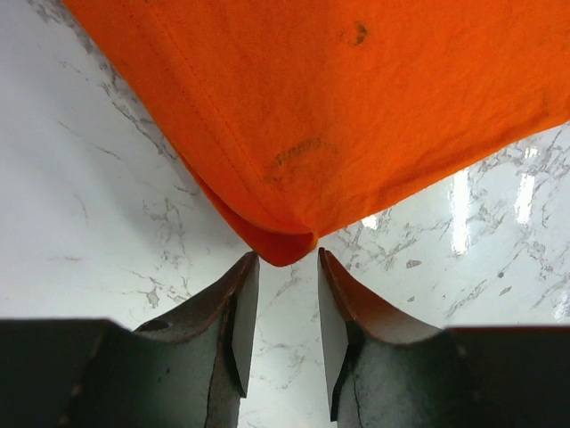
Input: The point at (411, 62) is how far from the camera? Give it in mm. Return JSON.
Output: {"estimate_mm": 132}
Input: Now determine: the point at (189, 21) or the point at (322, 209), which is farther from the camera? Return JSON.
Output: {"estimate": "point at (322, 209)"}
Input: Less than 70 mm between the lens and the point at (88, 39)? Return JSON.
Output: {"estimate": false}
Input: Next: depth of the point at (527, 116) minus depth of the point at (330, 305). Give it in mm. Return JSON.
Output: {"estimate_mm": 56}
Input: From where this photo was taken, how far away is the point at (227, 98)? Give it in mm. Return JSON.
Output: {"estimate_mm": 120}
